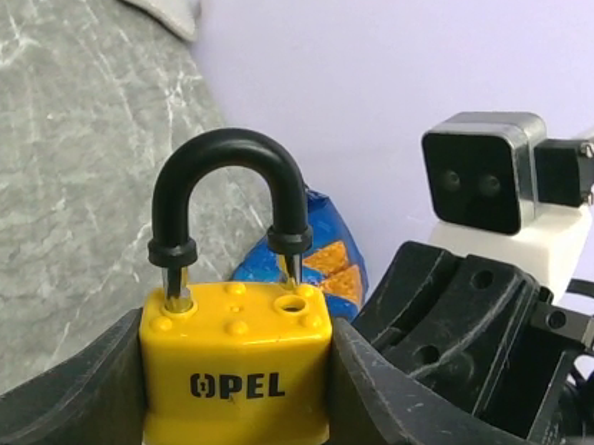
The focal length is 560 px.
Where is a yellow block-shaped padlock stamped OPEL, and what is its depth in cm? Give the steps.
Pixel: (234, 365)
Edge pixels: (145, 369), (325, 369)
Size in the image = 325 - 145 = 180 px
Physical size ~ 4.0 cm
Depth = focal length * physical size / size in the image = 560 * 4.0 / 180 = 12.4 cm
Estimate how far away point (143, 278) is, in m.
0.481
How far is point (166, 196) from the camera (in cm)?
11.3
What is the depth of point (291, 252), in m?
0.125
